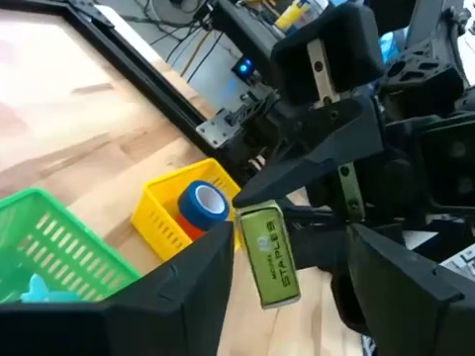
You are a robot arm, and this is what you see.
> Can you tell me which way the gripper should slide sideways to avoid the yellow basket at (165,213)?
right
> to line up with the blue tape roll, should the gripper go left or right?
left
